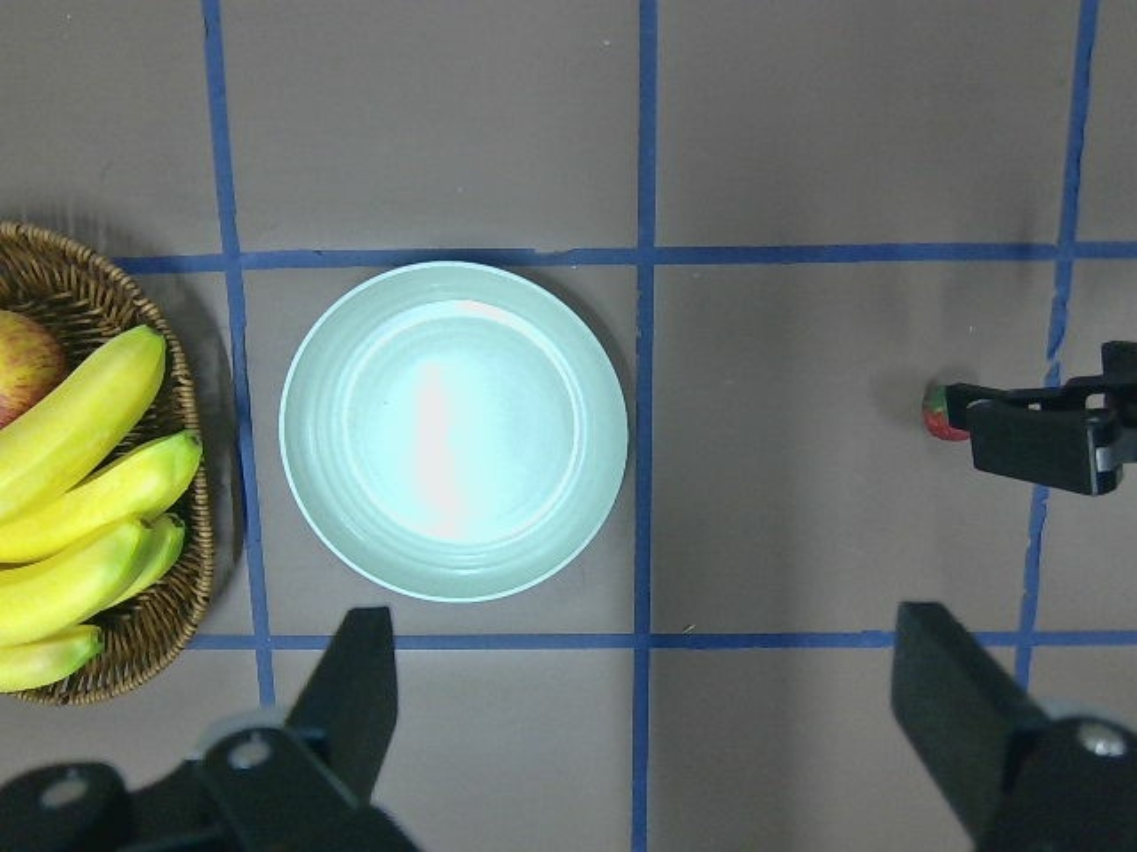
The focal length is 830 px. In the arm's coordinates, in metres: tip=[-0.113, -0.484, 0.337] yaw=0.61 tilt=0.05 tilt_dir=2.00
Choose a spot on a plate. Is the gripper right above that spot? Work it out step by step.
Plate: pixel (455, 416)
Going straight down, the gripper lands at: (611, 401)
Gap right in the image ≈ -0.091 m
Gap up in the image ≈ -0.010 m
Image right, in the arm's axes = (cos(yaw), sin(yaw)) = (cos(0.61), sin(0.61)) = (0.820, 0.573)
Image up, in the arm's axes = (-sin(yaw), cos(yaw)) = (-0.573, 0.820)
Move = gap right · image right + gap up · image up = -0.091 · (0.820, 0.573) + (-0.010) · (-0.573, 0.820) = (-0.069, -0.060) m
New position = tip + move = (-0.113, -0.484) + (-0.069, -0.060) = (-0.182, -0.544) m
Distance to move = √((-0.069)² + (-0.060)²) = 0.091 m
Lined up (within 0.02 m)? 0.091 ≥ 0.02, so no
